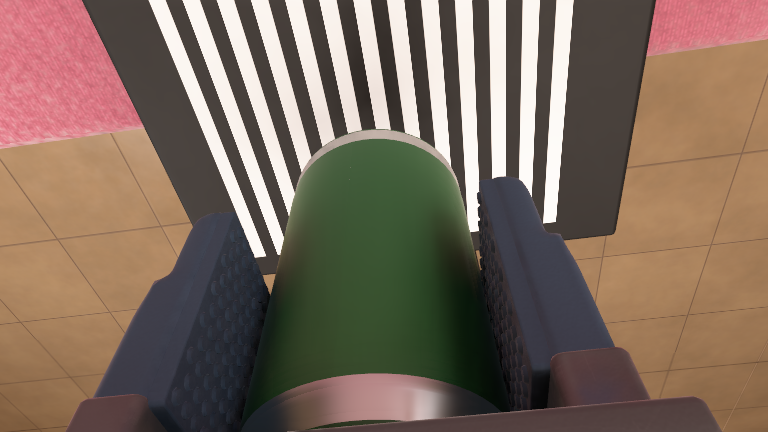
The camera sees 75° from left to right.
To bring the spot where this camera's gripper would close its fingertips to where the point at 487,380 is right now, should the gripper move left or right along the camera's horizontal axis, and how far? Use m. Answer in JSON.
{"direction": "right", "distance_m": 0.024}

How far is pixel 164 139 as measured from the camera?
0.748 feet

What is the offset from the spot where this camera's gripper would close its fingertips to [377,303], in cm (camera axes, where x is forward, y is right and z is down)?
(-3.0, 0.3, 0.8)

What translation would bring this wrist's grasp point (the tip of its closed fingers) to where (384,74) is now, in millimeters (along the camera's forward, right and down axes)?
(79, 4, -69)

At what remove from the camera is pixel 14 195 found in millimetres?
1291

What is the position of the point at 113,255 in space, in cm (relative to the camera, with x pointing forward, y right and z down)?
(142.1, -76.6, 11.2)

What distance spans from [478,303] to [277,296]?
4.7 centimetres

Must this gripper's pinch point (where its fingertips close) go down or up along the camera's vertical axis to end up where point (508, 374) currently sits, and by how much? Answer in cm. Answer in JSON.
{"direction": "down", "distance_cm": 2.3}

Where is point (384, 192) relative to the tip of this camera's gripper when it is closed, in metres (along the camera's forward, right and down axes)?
(0.001, 0.004, -0.016)

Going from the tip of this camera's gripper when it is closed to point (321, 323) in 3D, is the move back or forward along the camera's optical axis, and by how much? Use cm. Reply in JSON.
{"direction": "back", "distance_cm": 3.1}

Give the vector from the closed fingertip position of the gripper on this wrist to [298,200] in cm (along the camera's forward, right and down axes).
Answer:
(1.9, -2.1, -1.4)

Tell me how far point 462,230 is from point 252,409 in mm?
71

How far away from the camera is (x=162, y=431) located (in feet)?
0.277

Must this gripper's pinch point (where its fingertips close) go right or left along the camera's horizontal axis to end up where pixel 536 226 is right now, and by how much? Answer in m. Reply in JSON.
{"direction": "right", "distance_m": 0.035}

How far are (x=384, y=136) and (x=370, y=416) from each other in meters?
0.093

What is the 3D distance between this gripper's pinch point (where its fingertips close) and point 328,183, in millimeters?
24

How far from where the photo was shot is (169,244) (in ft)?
4.587

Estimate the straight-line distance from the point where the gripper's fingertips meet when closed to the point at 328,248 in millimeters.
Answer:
16

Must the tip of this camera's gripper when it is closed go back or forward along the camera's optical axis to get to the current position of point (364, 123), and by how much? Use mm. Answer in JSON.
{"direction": "forward", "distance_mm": 93}

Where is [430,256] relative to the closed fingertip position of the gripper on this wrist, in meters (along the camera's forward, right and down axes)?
(-0.015, 0.015, 0.000)
